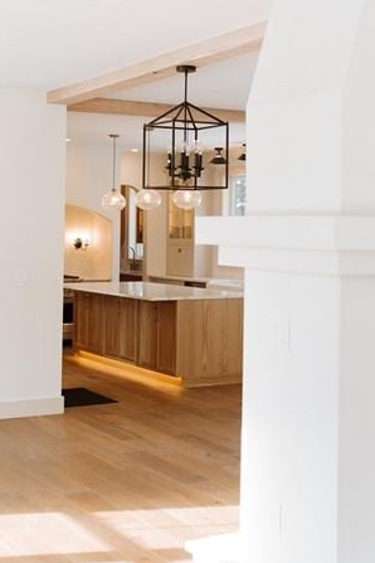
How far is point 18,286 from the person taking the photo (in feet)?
23.3

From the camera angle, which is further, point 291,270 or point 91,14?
point 91,14

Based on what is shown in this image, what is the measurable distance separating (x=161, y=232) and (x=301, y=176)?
451 inches

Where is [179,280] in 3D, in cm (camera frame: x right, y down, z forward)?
(-12, -2, 1378)

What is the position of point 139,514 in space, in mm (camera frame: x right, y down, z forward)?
(-241, 1158, 4715)

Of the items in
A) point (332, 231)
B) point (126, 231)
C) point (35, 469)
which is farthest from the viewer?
point (126, 231)

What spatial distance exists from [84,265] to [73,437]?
7.69 meters

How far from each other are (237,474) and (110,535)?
4.16ft

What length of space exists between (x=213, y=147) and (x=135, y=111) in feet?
14.8

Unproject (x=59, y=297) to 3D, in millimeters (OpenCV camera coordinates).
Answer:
(-999, 126, 7283)

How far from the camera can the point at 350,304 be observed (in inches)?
122

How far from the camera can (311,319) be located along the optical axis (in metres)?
3.22

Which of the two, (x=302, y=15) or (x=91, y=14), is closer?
(x=302, y=15)

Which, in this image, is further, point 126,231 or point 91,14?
point 126,231

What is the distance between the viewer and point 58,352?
7.27 meters

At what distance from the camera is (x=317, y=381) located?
319 cm

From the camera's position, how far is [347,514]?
10.3 ft

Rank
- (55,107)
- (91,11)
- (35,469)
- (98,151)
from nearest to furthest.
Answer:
(91,11), (35,469), (55,107), (98,151)

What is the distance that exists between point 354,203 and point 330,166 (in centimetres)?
15

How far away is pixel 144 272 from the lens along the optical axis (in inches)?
575

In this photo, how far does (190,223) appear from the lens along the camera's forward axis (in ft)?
49.0

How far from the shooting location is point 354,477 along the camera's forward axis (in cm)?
315

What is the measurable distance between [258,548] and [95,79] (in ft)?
12.6
